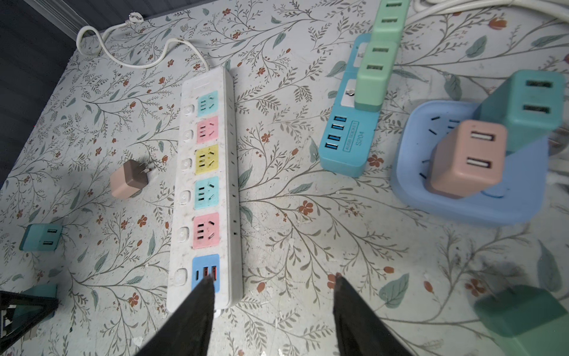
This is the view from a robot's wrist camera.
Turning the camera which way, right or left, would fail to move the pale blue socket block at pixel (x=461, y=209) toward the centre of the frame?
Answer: left
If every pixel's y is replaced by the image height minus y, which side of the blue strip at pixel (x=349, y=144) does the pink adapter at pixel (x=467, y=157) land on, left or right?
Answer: right
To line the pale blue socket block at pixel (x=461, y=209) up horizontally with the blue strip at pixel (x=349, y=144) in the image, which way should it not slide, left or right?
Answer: right
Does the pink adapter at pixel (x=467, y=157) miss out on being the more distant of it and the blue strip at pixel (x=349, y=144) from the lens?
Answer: yes
